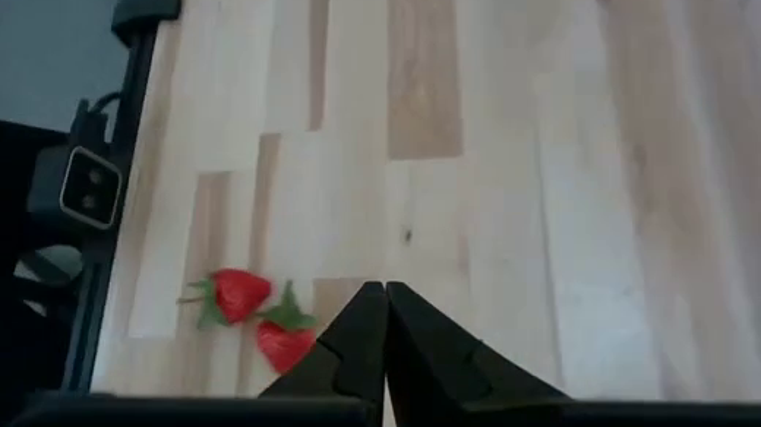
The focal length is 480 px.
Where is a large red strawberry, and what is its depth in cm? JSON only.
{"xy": [237, 290], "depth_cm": 26.6}
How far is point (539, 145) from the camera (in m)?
0.281
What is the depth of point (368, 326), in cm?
8.0
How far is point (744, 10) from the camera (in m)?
0.279
